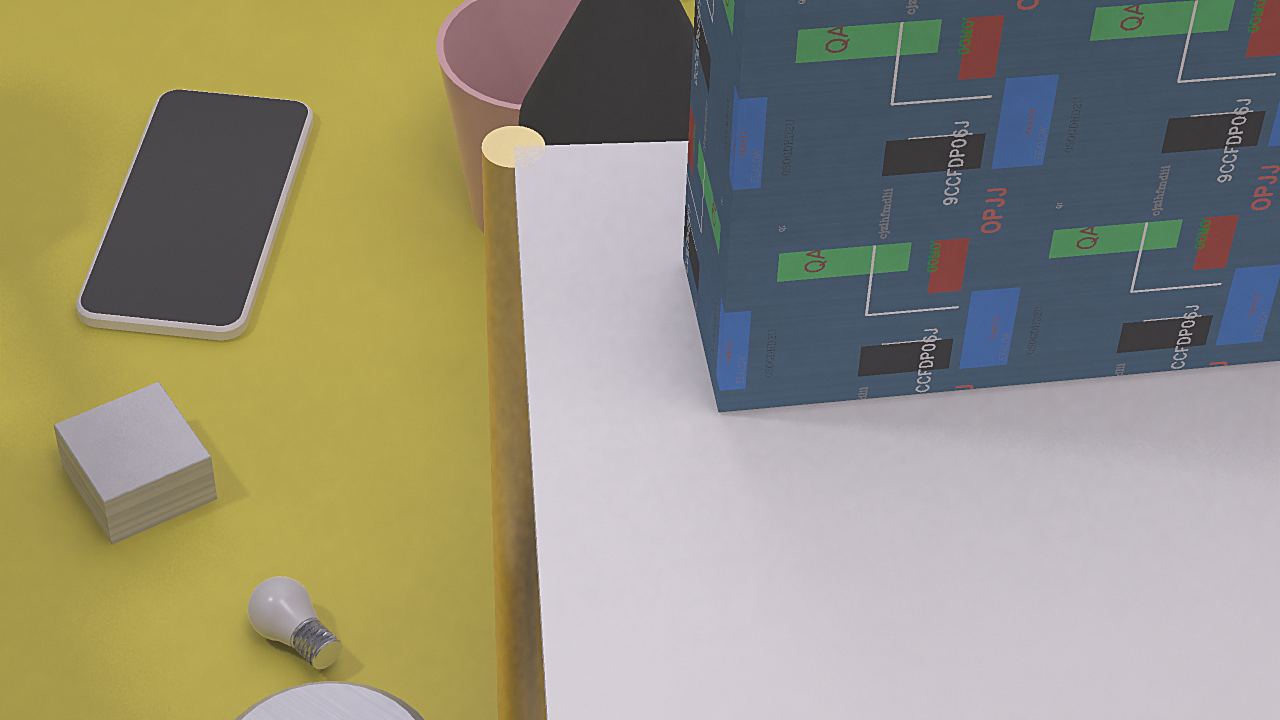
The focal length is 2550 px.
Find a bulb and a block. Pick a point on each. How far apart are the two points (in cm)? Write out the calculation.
Bulb: pixel (292, 620), depth: about 94.0 cm
Block: pixel (135, 462), depth: about 98.4 cm
Difference across the image: about 8.7 cm
Depth difference = 98.4 - 94.0 = 4.4 cm
Distance = sqrt(difference across the image^2 + depth difference^2) = sqrt(8.7^2 + 4.4^2) = 9.7 cm
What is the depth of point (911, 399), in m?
0.636
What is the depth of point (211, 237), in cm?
109.8
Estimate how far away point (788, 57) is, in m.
0.551
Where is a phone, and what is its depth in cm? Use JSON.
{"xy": [197, 216], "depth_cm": 110.7}
